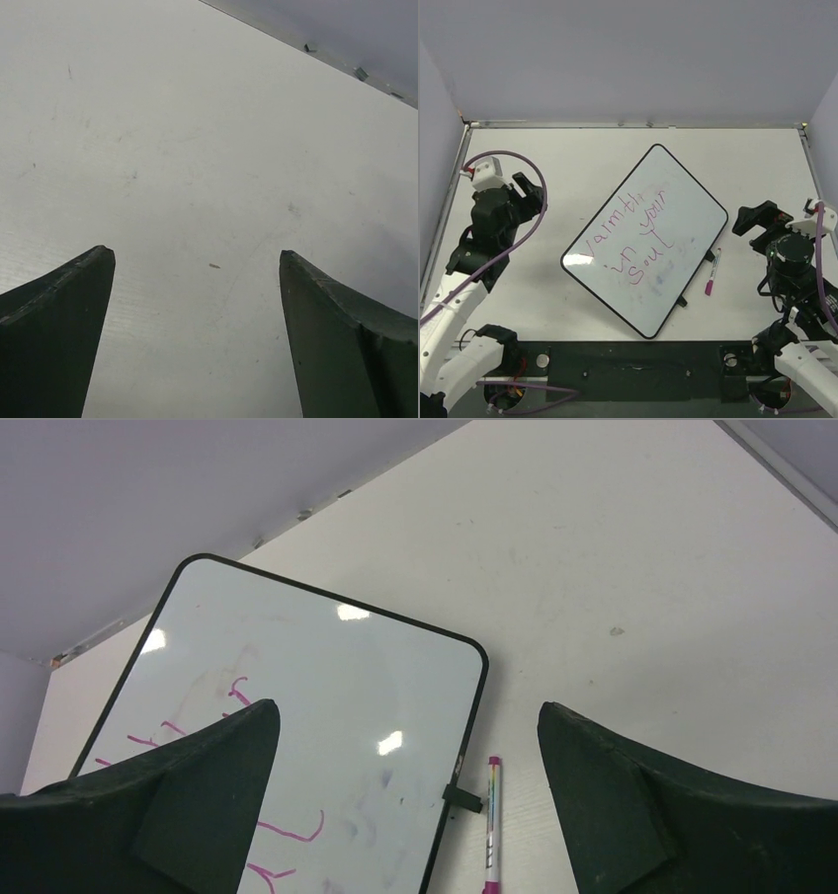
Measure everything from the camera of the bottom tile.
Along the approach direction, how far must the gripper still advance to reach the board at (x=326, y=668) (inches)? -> Around 6.0 inches to go.
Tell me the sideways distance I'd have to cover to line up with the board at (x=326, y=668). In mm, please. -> Just about 75 millimetres left.
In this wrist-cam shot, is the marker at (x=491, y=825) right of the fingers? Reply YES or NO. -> YES
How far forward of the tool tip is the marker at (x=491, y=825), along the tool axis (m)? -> About 0.040 metres.
